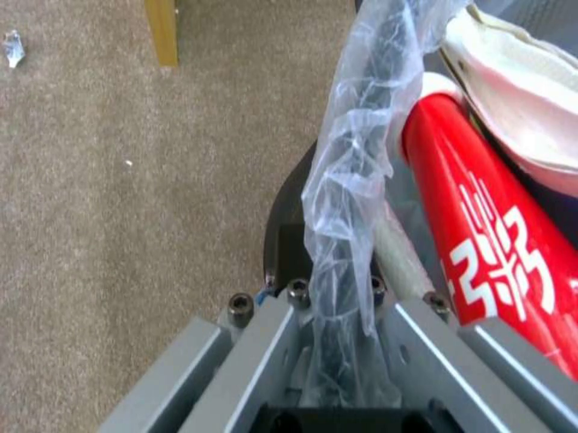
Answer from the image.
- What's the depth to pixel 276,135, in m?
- 0.44 metres
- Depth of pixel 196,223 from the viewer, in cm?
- 39 centimetres
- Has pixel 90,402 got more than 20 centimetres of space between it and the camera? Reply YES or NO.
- YES
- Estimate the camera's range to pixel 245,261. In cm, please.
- 40 centimetres
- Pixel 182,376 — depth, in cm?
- 7 centimetres
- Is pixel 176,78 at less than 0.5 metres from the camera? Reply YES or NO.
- YES
